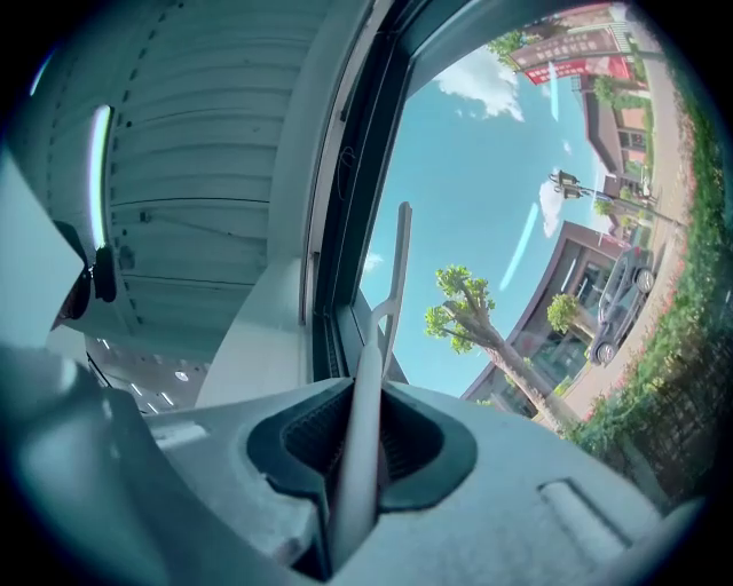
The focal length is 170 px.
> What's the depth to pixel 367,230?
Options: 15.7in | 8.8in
15.7in
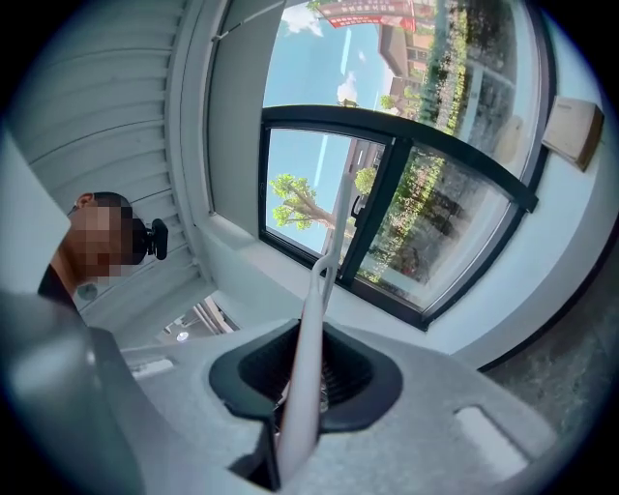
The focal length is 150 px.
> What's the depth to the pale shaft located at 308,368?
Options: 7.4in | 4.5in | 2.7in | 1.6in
2.7in
